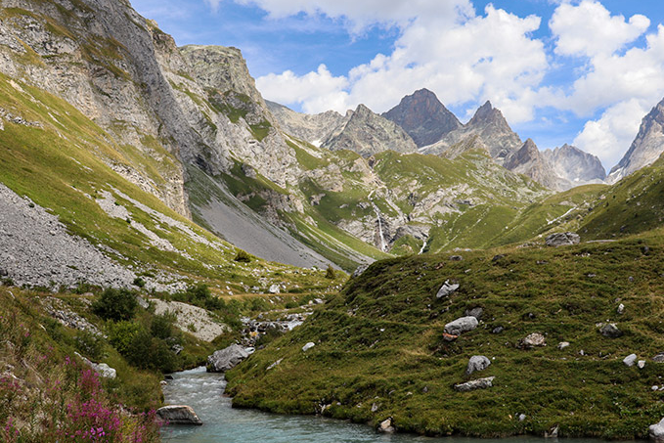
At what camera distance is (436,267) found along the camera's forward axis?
4295cm

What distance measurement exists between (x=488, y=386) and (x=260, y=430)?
1512 cm

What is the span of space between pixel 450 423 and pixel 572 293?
15192 mm

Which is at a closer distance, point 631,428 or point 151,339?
point 631,428

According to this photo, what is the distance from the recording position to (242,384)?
36908 millimetres

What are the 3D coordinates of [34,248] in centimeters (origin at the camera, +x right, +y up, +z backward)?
(-4494, -416, -6131)

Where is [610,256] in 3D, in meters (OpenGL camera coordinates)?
(23.86, -3.03, -34.08)

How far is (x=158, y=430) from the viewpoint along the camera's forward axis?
19.0 meters

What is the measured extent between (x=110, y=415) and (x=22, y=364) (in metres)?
4.63

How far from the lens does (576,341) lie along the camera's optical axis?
87.3 ft

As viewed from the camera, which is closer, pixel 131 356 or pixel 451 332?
pixel 451 332

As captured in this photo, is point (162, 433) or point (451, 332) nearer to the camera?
point (162, 433)

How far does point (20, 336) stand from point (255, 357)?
97.1 ft

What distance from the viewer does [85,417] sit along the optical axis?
11.5m

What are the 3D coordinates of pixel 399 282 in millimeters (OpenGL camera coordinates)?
(7390, -6628, -43765)

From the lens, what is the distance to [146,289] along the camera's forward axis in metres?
67.2

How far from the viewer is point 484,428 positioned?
2279 centimetres

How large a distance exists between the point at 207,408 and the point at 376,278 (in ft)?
76.3

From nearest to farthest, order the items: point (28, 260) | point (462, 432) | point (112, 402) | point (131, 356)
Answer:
point (112, 402)
point (462, 432)
point (131, 356)
point (28, 260)

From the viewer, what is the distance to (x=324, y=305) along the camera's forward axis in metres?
50.2

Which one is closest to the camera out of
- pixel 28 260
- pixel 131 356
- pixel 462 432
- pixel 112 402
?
pixel 112 402

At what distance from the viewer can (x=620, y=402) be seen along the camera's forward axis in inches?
865

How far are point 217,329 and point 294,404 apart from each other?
3591 centimetres
